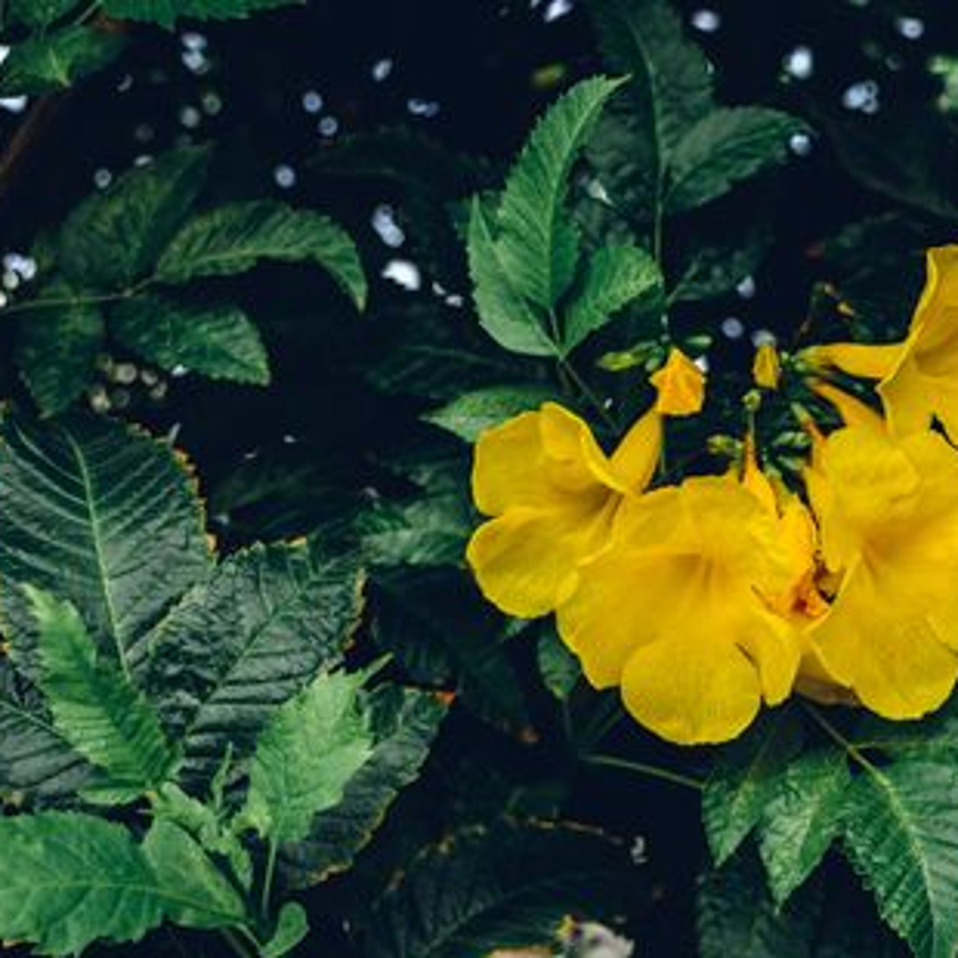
Tell me how far into the scene the plant stem @ x=644, y=771 sits, measured from the camera. -> Approximately 46.8 centimetres.
in the picture how much farther away the point at x=511, y=112 is than the point at x=168, y=650 -> Approximately 11.9 centimetres.
Distance from camera: which is greater, the point at x=455, y=112 or the point at x=533, y=588? -> The point at x=455, y=112.
If I drew a straight line from the cluster of yellow blossom @ x=814, y=560 to the yellow flower @ x=910, y=567, how long would it be? -> Approximately 1.7 centimetres.
Could you work out the distance between the point at x=533, y=588 and the plant stem @ x=644, y=771? -> Approximately 5.6 centimetres.
